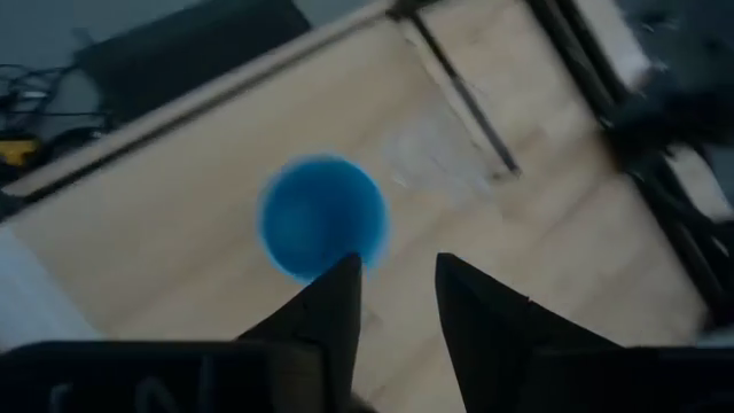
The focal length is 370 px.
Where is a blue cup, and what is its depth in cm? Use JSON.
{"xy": [322, 207], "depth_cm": 23.6}
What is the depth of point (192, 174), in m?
0.294
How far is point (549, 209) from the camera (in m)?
0.592
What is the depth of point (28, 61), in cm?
103.9
